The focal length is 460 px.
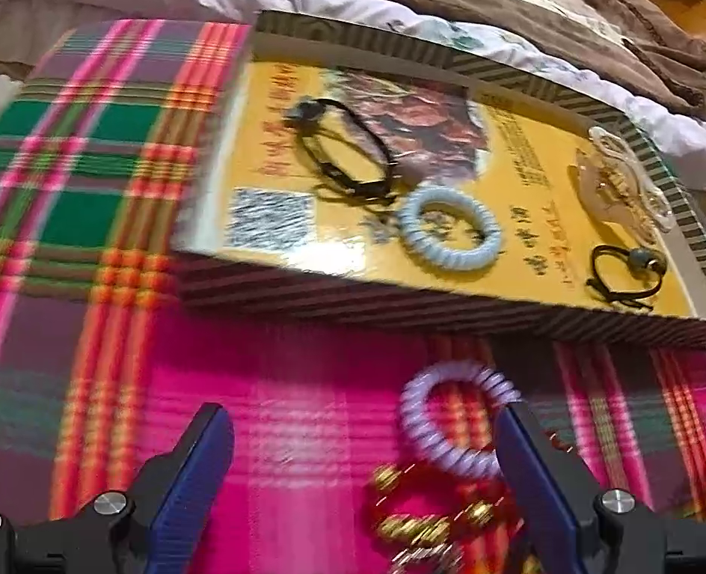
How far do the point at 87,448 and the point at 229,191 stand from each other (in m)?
0.13

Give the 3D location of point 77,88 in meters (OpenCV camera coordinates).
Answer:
(-0.180, -0.128, 0.239)

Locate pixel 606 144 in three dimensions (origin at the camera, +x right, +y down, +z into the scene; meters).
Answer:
(0.183, -0.104, 0.287)

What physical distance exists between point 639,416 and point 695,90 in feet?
3.31

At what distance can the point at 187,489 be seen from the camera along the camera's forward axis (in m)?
0.09

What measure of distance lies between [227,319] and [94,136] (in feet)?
0.47

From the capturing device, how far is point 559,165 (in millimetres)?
306

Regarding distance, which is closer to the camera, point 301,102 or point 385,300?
point 385,300

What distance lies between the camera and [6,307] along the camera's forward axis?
0.15 meters

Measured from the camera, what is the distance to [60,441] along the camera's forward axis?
130 millimetres

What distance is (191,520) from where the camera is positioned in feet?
0.28

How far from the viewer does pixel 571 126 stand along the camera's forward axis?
35.6 cm

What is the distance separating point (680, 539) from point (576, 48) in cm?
95.7

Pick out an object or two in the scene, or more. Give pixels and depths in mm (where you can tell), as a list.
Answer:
- tray (448,313): 181 mm
- lilac coil bracelet (459,426)

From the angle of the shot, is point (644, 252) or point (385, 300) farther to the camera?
point (644, 252)

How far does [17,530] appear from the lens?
0.07 m

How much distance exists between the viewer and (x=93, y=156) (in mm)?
209

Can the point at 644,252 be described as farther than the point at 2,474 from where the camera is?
Yes
